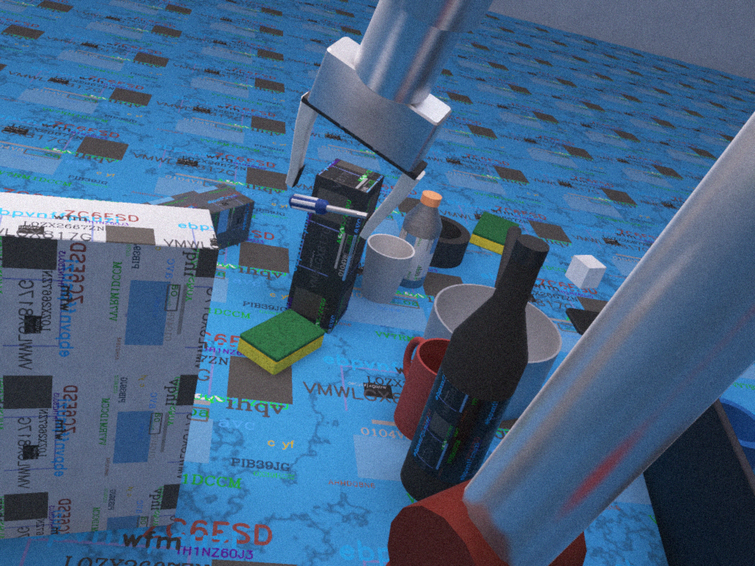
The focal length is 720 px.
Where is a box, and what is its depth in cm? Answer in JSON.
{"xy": [332, 244], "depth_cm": 90.2}
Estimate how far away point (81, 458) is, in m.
0.573
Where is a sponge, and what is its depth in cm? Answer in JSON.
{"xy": [491, 232], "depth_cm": 132.5}
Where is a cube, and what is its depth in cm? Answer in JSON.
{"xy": [585, 271], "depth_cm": 126.4}
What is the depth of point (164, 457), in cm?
60.0
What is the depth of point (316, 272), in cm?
92.7
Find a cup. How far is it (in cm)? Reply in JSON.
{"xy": [385, 267], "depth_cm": 102.3}
